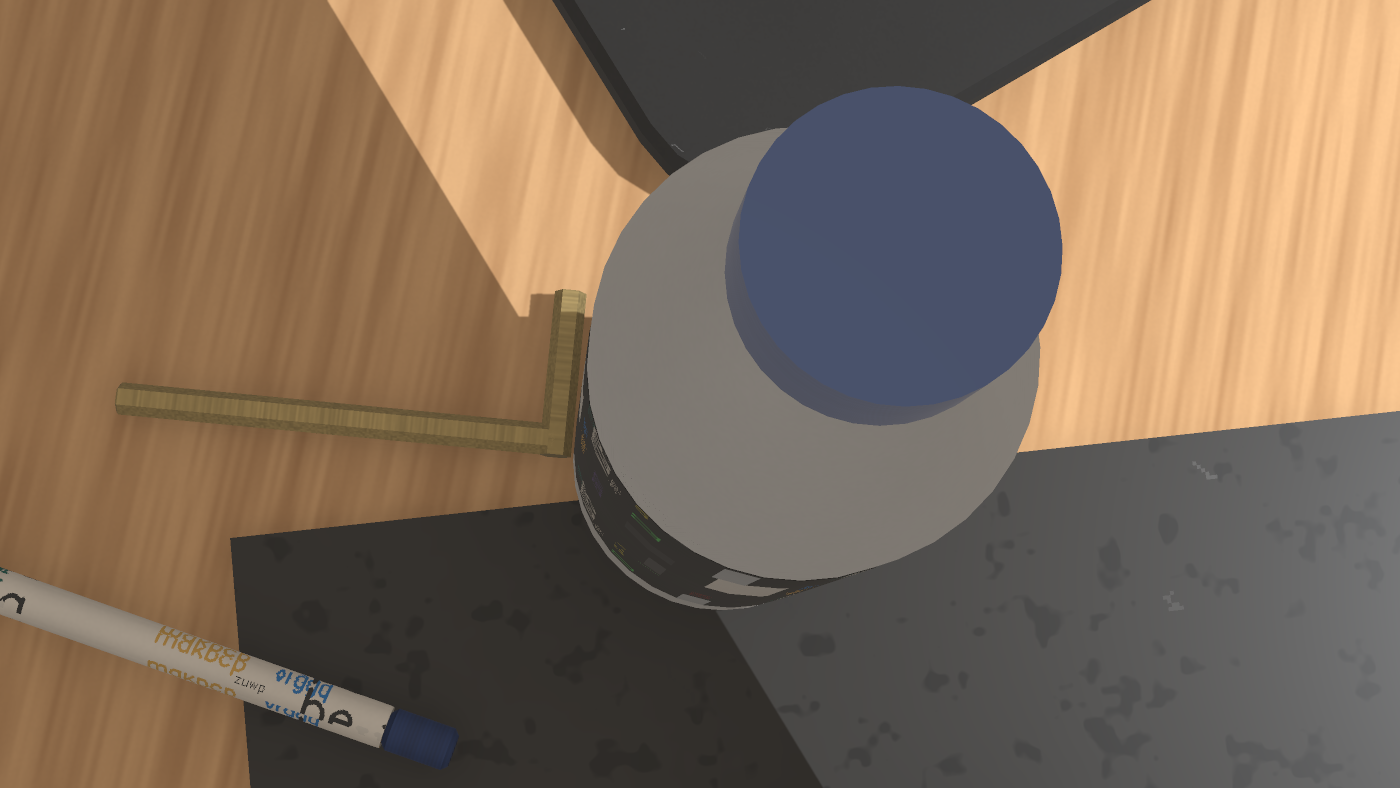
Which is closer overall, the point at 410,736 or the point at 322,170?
the point at 410,736

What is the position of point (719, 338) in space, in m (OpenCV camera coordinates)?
(0.002, -0.006, 0.192)

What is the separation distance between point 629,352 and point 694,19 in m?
0.150

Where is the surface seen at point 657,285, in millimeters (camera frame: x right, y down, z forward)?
(-5, -12, 206)

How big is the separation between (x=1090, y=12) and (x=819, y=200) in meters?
0.200

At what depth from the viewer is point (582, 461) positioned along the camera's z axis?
11.38 inches

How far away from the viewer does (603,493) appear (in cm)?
26.8

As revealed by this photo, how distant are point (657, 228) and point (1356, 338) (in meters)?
0.196

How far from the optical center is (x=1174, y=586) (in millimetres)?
345

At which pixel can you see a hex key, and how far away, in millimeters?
(393, 420), 335 millimeters

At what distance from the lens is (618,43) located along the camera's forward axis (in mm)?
344

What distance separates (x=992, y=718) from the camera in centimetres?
33.9

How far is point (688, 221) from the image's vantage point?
0.206 meters

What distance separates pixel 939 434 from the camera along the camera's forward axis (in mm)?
196

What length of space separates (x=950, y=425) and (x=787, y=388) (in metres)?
0.025

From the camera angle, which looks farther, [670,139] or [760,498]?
[670,139]

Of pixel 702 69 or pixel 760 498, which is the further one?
pixel 702 69

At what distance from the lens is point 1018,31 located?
351 millimetres
